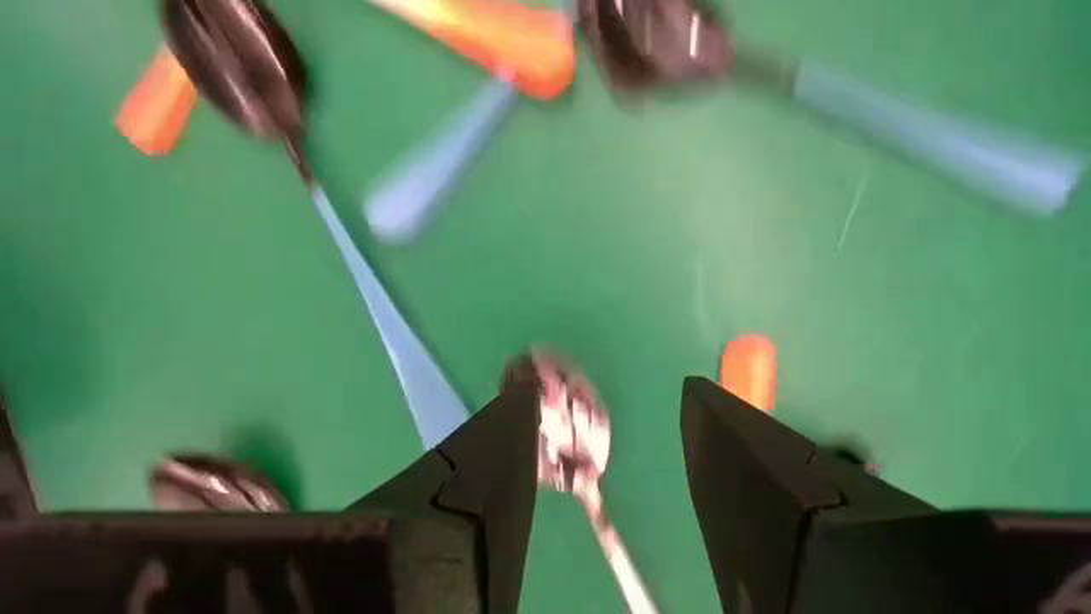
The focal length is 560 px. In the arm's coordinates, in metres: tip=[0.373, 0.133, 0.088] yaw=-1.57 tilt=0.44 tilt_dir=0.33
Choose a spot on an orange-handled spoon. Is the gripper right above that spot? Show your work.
Orange-handled spoon: at (154, 116)
Spot straight below the gripper: (619, 375)
Offset right in the picture ≈ -0.183 m
Offset up in the picture ≈ 0.100 m
Picture right, in the arm's axes = (cos(yaw), sin(yaw)) = (cos(-1.57), sin(-1.57)) = (0.001, -1.000)
Picture up, in the arm's axes = (-sin(yaw), cos(yaw)) = (1.000, 0.001)
Move = offset right * picture right + offset up * picture up = -0.183 * (0.001, -1.000) + 0.100 * (1.000, 0.001) = (0.100, 0.183) m
Goal = tip + move = (0.373, 0.133) + (0.100, 0.183) = (0.473, 0.316) m
Length of the move = sqrt(0.100^2 + 0.183^2) = 0.209 m
Lined up (within 0.02 m)? 0.209 >= 0.02, so no
